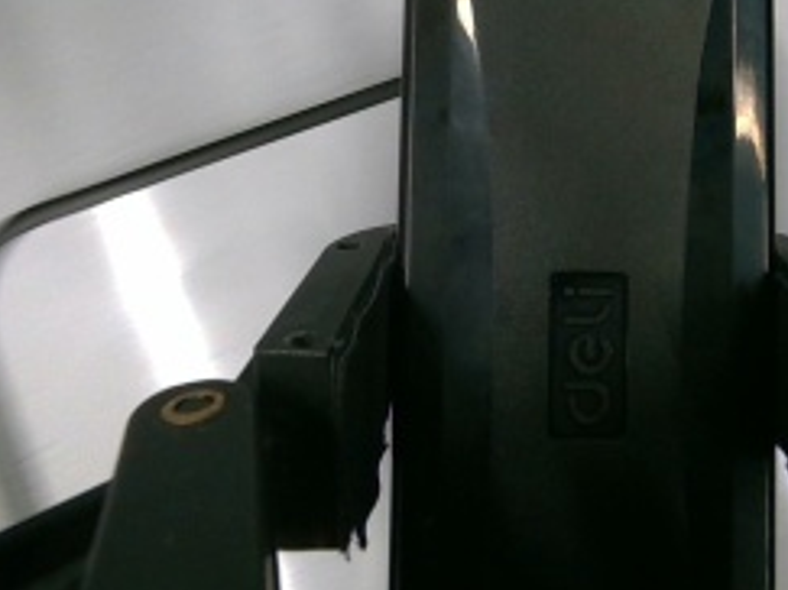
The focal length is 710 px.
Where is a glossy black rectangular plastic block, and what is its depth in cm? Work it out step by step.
Pixel: (582, 413)
Edge pixels: (403, 249), (766, 249)
Size in the image = 766 - 403 = 363 px
Real size ~ 4.1 cm
Distance from the camera = focal length * real size / size in the image = 710 * 4.1 / 363 = 8.0 cm
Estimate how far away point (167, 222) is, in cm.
11.6
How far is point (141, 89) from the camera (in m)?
0.119
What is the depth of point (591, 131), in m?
0.080
